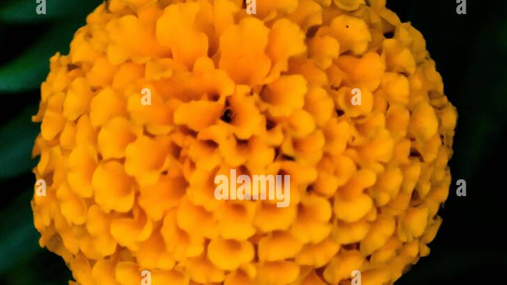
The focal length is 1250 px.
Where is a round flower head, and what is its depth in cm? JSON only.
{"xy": [239, 155], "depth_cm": 21.3}
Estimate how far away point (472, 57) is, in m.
0.243
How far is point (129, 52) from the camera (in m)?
0.219
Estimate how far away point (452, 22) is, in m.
0.247
